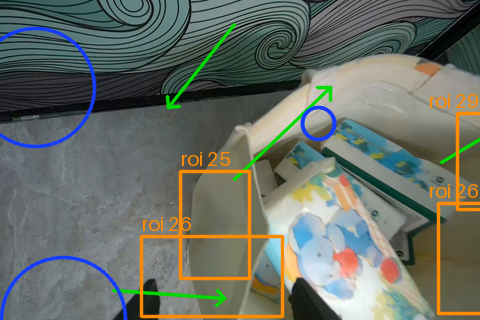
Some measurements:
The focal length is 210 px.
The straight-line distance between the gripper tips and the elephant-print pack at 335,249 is 119 mm.
